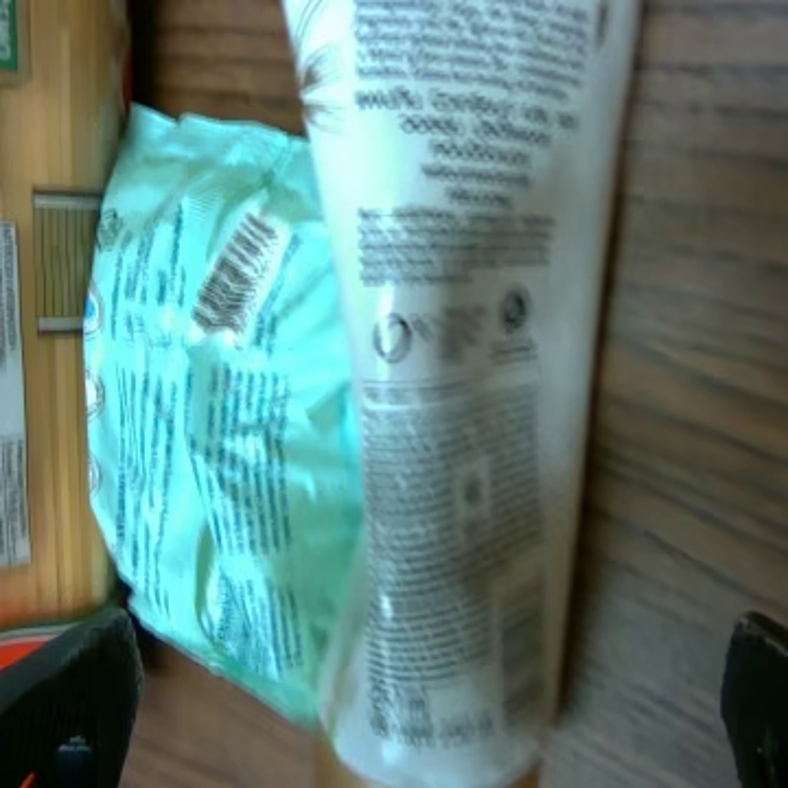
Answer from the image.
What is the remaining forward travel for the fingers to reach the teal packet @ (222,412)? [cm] 6.2
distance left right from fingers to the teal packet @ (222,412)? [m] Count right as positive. -0.043
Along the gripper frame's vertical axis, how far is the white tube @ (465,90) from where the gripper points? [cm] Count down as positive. -6.8
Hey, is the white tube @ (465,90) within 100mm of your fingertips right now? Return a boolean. True
